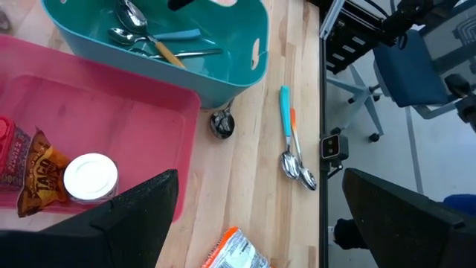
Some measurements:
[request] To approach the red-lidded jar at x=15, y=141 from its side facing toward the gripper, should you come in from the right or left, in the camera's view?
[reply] right
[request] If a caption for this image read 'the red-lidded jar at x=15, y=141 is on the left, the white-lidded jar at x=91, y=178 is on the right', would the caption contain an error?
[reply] no
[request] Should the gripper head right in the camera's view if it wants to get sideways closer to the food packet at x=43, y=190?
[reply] no
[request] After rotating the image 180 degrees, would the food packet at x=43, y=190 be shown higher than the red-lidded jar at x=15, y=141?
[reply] yes
